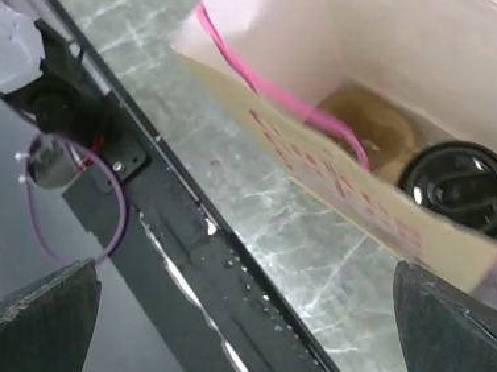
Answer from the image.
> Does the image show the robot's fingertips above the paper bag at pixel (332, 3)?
Nope.
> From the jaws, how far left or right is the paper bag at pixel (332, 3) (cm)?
It comes to 5.5 centimetres right.
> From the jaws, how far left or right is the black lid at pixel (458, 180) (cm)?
It comes to 14.9 centimetres right.
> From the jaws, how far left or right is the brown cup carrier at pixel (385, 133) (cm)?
It comes to 12.1 centimetres right.
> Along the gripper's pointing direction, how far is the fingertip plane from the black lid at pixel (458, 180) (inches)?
It's 7.2 inches.
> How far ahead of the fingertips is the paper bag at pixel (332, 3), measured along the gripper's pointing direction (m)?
0.277 metres from the fingertips.
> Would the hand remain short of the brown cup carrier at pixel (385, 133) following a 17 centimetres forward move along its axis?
yep
